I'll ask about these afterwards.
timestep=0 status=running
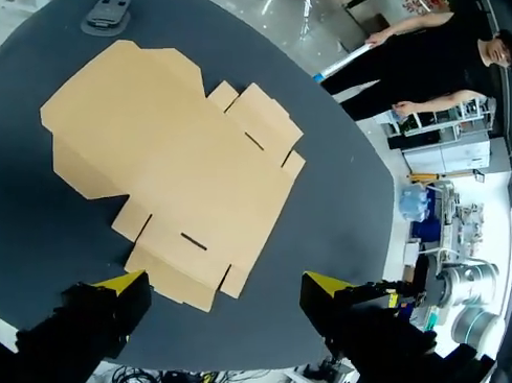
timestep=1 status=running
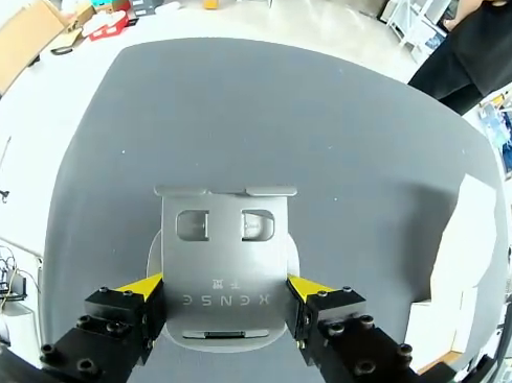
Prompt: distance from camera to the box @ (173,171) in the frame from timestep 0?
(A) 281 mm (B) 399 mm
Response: A

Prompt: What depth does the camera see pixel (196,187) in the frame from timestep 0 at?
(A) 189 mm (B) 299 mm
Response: B

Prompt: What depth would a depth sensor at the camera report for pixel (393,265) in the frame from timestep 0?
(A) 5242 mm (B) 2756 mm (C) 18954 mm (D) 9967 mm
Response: B

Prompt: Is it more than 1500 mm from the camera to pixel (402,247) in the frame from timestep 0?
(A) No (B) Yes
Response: B

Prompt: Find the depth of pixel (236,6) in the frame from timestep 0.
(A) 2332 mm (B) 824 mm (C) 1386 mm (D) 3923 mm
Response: C

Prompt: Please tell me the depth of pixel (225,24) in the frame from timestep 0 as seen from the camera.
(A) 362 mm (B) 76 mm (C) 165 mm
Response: A

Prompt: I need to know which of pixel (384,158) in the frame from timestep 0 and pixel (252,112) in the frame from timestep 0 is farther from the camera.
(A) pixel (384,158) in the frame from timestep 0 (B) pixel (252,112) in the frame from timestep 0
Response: A

